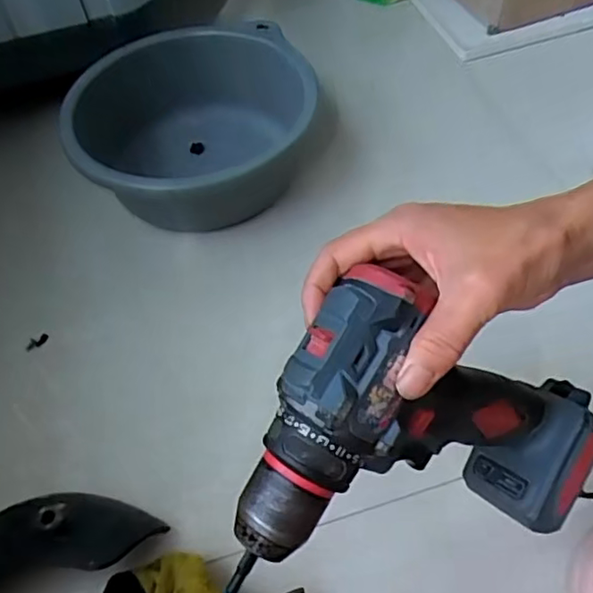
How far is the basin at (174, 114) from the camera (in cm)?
67.5
